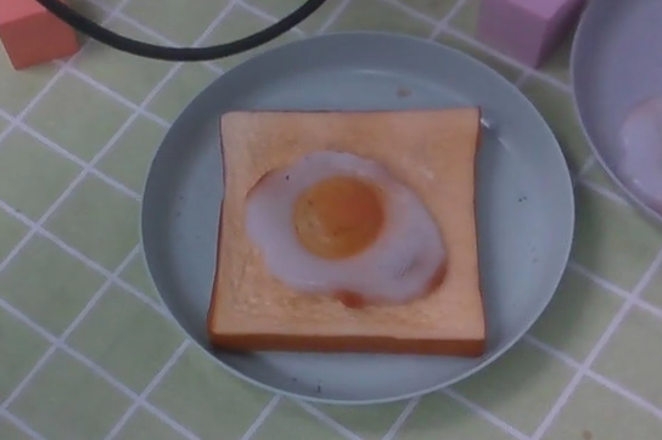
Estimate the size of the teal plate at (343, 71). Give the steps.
Actual size ≈ 19.0 cm
Opposite edges: (141, 218), (573, 218)
Apparent size = 573 - 141 = 432 px
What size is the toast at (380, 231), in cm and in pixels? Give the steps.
Actual size ≈ 11.1 cm
Opposite edges: (219, 231), (476, 231)
Apparent size = 476 - 219 = 257 px
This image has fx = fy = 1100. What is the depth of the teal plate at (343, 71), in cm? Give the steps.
Depth = focal length · actual size / apparent size = 1100 · 19.0 / 432 = 48.4 cm
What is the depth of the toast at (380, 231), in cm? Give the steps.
Depth = focal length · actual size / apparent size = 1100 · 11.1 / 257 = 47.5 cm
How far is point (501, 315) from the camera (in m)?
0.47
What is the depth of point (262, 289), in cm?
47.8
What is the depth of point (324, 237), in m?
0.47
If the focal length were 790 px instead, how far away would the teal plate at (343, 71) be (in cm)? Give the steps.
Depth = focal length · actual size / apparent size = 790 · 19.0 / 432 = 34.7 cm
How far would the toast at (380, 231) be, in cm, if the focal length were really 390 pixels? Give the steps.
Depth = focal length · actual size / apparent size = 390 · 11.1 / 257 = 16.8 cm
